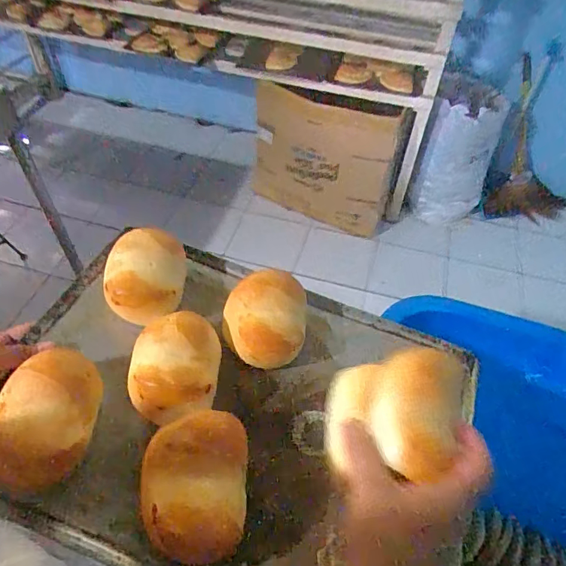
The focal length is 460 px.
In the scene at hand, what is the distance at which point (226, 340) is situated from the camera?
19.71 inches

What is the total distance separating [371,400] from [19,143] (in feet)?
1.353

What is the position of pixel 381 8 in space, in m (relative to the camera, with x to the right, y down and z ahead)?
(0.269, -0.749, 1.266)

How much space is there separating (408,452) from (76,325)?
0.362 meters

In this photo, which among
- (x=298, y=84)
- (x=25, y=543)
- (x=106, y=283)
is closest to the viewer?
(x=25, y=543)

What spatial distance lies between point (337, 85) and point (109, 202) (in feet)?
4.405

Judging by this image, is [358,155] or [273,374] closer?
[273,374]

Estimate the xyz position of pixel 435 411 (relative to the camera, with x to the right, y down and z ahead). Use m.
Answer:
(0.115, 0.097, 0.350)

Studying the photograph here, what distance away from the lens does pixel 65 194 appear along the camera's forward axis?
0.500 m

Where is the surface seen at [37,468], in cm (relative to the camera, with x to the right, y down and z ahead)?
(-19.8, 15.0, 37.5)

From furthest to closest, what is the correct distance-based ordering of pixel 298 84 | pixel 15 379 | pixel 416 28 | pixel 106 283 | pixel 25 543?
pixel 298 84 > pixel 416 28 > pixel 106 283 > pixel 15 379 > pixel 25 543

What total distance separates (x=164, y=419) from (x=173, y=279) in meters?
0.158

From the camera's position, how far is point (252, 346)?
48.2 cm

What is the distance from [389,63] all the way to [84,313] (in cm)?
142.5

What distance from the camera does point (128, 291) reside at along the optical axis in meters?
0.479

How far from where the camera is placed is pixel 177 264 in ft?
1.703

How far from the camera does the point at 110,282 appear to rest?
18.89 inches

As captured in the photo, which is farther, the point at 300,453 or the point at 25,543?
the point at 300,453

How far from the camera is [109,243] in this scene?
543 mm

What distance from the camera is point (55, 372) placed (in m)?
0.418

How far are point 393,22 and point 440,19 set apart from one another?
0.166 metres

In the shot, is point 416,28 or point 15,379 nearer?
point 15,379

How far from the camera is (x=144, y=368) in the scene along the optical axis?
1.404 feet
